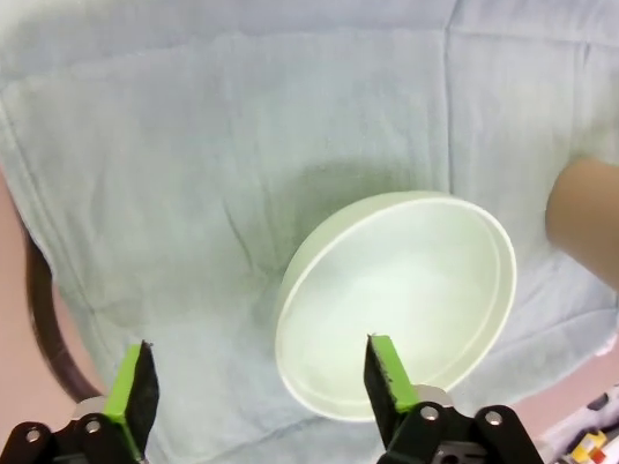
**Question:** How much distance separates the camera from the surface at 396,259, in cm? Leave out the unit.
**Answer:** 20.0

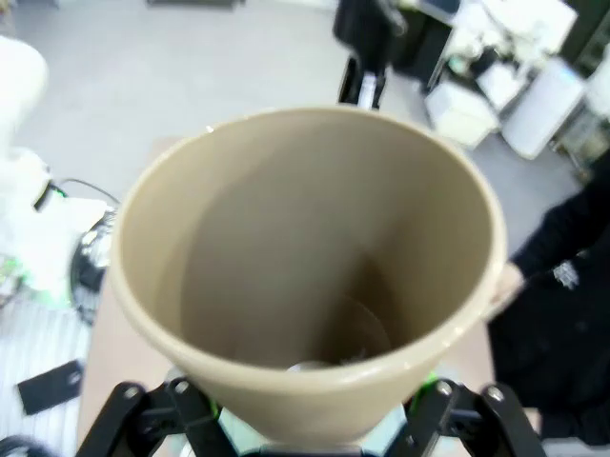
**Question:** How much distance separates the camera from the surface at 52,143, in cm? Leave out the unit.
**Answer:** 156.3

